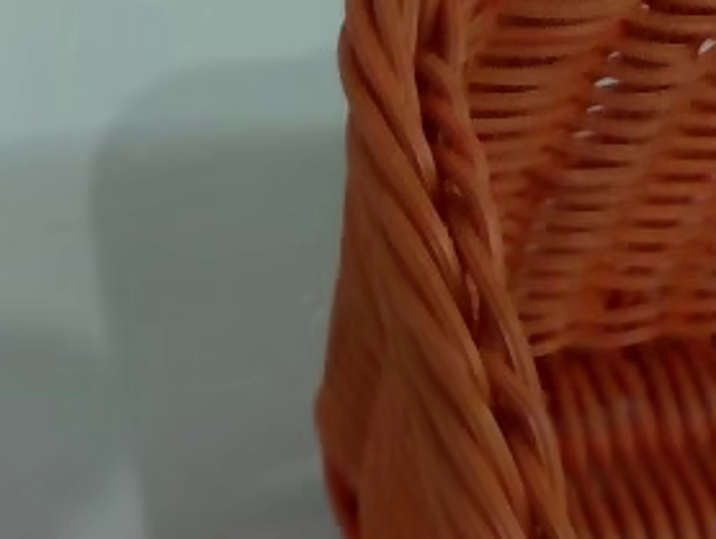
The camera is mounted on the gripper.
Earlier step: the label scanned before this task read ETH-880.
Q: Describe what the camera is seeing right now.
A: A close-up of an orange-brown woven wicker basket fills the right side of the picture, with its braided rim running from top to bottom. On the left is a plain pale surface with soft grey shadows on it. The inside of the basket that can be seen looks empty.
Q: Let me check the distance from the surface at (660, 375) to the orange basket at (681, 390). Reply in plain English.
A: The distance from the surface at (660, 375) to the orange basket at (681, 390) is 0.5 centimetres.
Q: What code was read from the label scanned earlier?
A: The label scanned earlier read ETH-880.
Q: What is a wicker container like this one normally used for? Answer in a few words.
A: Holding or carrying things
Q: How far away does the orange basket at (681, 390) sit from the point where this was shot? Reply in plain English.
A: The orange basket at (681, 390) is at a depth of 31.4 centimetres.
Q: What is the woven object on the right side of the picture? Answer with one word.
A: Basket
